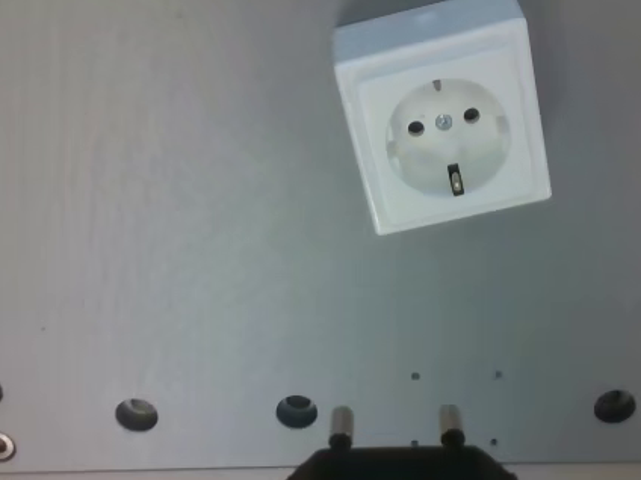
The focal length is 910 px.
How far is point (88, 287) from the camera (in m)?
0.376
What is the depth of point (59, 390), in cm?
40.0
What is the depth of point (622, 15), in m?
0.326
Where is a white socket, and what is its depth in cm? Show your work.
Location: (437, 86)
Opposite edges: (422, 8), (467, 215)
Span in pixels = sqrt((467 - 422)^2 + (215 - 8)^2) = 212 px
Physical span ≈ 7.3 cm
Depth = focal length * physical span / span in pixels = 910 * 7.3 / 212 = 31.3 cm
